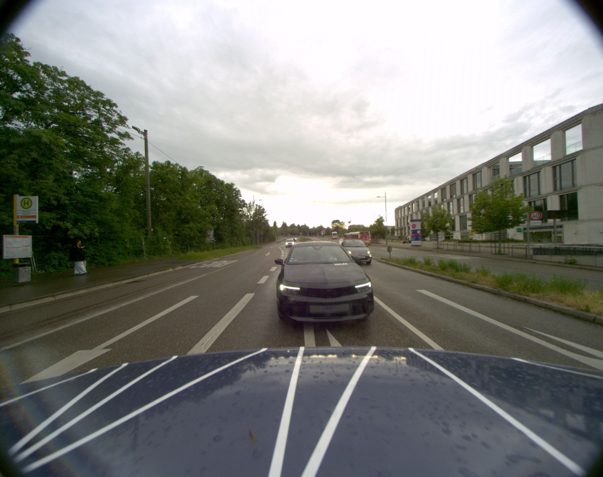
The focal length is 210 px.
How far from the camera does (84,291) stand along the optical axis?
7549 millimetres

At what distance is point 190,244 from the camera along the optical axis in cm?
2461

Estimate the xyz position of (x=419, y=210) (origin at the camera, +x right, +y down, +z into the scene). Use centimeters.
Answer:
(3868, -989, 7005)

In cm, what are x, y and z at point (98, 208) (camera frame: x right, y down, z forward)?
(-1216, -195, 1260)

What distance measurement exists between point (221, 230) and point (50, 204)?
2324cm

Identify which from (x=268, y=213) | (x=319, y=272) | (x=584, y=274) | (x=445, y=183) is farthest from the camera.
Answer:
(x=268, y=213)

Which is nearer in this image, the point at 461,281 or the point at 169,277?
the point at 461,281

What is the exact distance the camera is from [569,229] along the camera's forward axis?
25.7 m

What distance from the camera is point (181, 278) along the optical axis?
1013 centimetres

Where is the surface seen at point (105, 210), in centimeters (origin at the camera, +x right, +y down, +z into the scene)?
(-1372, -213, 1477)

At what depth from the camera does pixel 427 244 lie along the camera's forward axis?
35.1 m

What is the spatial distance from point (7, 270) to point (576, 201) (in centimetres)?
4840

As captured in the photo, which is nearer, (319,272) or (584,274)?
(319,272)

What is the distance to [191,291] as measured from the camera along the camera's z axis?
24.4ft

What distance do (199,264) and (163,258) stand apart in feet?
20.0

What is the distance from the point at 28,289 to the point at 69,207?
561cm

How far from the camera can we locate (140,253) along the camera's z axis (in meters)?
17.5

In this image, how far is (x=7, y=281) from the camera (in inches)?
359

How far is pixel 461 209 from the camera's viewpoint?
47901 millimetres

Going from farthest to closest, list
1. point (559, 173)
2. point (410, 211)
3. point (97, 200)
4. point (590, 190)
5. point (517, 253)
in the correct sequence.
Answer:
point (410, 211) > point (559, 173) > point (590, 190) > point (517, 253) > point (97, 200)

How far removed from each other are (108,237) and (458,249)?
32.9 meters

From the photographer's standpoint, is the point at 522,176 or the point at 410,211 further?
the point at 410,211

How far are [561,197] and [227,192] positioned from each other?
46.8 m
